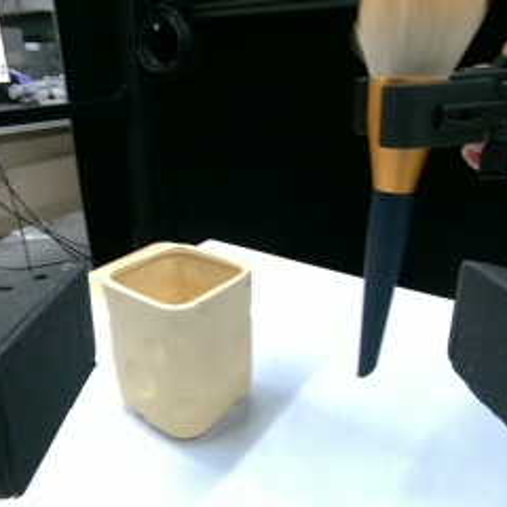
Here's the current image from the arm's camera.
Query: In a horizontally flipped copy of this photo, is the cream square cup to the left or right of the gold ferrule?
Result: right
Query: Which is horizontally closer to the right edge of the image, the gold ferrule or the cream square cup?
Result: the gold ferrule
Query: Suppose a sound pulse were emitted from the camera. Which would it hit sooner, the gold ferrule or the cream square cup?
Result: the gold ferrule
Query: If a cord tied at the lens exactly reached the gold ferrule, would it be too short for the cream square cup?
Result: yes
